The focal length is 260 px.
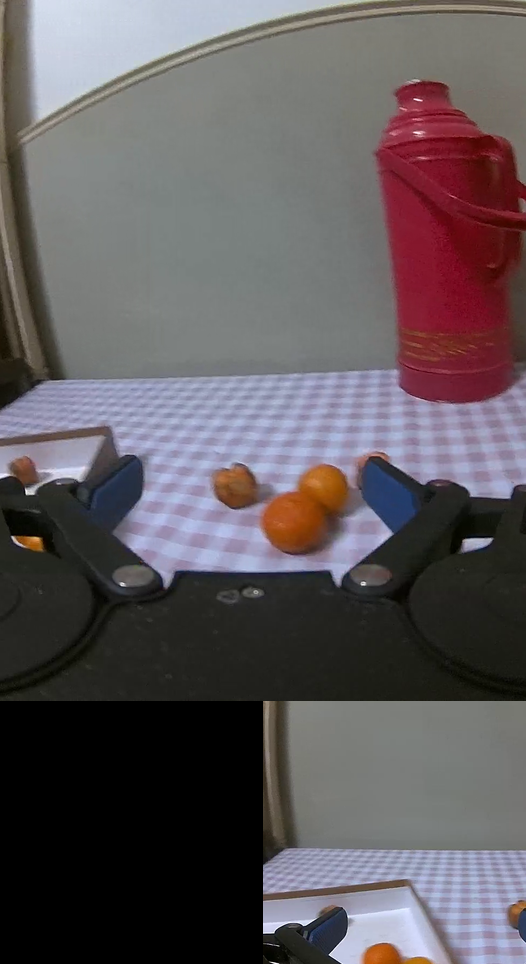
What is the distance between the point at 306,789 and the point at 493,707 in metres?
0.528

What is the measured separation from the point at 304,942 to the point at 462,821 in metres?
0.557

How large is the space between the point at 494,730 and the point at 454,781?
0.154m

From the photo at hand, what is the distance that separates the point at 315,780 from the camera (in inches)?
27.04

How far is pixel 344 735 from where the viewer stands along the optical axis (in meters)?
0.636

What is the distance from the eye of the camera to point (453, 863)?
0.509 meters

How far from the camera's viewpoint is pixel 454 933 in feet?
0.956

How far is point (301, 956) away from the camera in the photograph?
0.247 ft

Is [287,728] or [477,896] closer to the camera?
[477,896]

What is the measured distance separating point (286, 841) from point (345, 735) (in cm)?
34.7

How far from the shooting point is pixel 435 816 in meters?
0.617

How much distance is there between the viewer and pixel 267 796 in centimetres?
68.3

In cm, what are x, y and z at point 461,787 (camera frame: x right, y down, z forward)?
(15.2, -10.5, 58.7)

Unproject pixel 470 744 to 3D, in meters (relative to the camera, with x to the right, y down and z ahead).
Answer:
(0.170, -0.204, 0.558)

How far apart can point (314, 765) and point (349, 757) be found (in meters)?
0.109

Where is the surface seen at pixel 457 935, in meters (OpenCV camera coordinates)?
(0.072, 0.122, 0.285)

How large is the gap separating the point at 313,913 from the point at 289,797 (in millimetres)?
487

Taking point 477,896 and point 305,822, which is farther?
point 305,822

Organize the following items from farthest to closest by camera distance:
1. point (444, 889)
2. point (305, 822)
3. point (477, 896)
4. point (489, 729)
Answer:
point (305, 822), point (489, 729), point (444, 889), point (477, 896)

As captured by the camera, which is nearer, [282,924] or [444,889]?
[282,924]

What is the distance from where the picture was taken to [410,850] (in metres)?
0.609

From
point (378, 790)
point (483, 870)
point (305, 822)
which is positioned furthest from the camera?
point (305, 822)

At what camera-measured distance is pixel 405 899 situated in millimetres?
344
